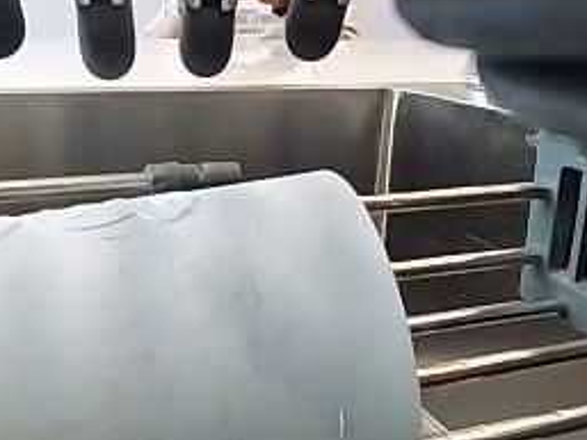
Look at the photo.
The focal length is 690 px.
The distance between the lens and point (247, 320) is 0.117m.
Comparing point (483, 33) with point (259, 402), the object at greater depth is point (259, 402).
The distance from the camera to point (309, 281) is 0.122m.
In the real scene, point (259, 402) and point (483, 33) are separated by 0.073m, point to point.
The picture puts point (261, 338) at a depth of 0.122m.
